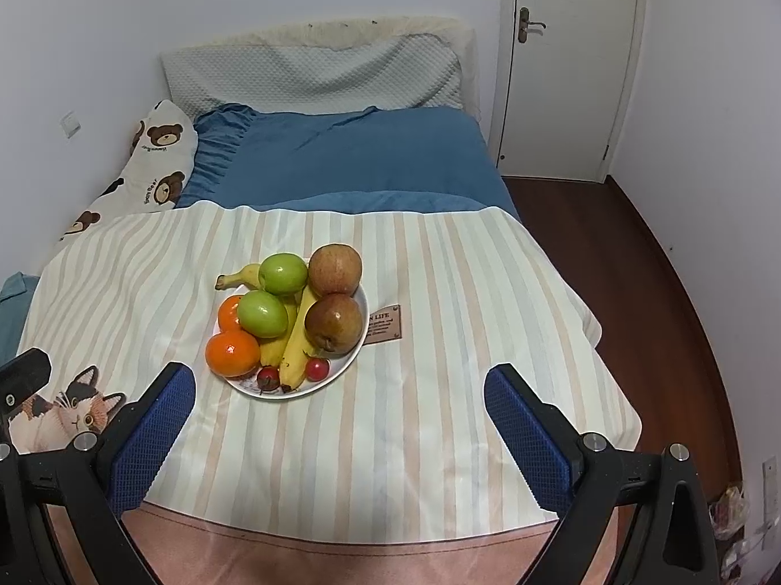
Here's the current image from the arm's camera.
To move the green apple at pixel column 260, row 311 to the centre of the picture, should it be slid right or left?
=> right
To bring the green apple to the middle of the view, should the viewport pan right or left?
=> left
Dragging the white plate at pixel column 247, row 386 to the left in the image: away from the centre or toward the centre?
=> away from the centre
